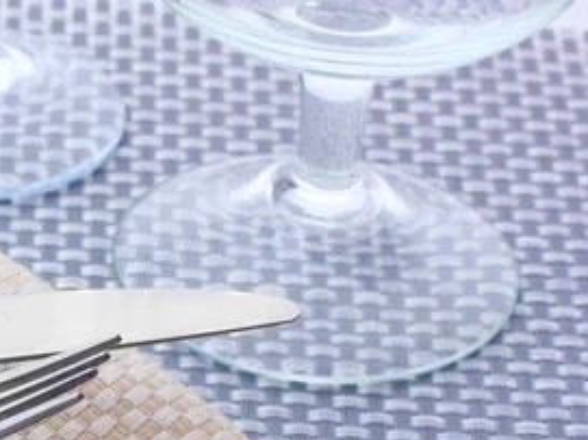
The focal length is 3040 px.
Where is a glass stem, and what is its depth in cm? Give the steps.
Position in the image: (328, 157)
Edge pixels: (324, 224), (335, 79)
Span in pixels = √((335 − 324)² + (224 − 79)²) = 145 px
Real span ≈ 3.2 cm
Depth = focal length × real span ÷ span in pixels = 3040 × 3.2 ÷ 145 = 67.1 cm
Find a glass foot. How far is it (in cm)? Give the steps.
Position in the image: (326, 263)
Edge pixels: (118, 233), (513, 306)
Span in pixels = √((513 − 118)² + (306 − 233)²) = 402 px
Real span ≈ 8.6 cm
Depth = focal length × real span ÷ span in pixels = 3040 × 8.6 ÷ 402 = 65.0 cm
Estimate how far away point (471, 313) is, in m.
0.630
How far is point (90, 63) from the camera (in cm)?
71.2
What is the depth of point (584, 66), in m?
0.717
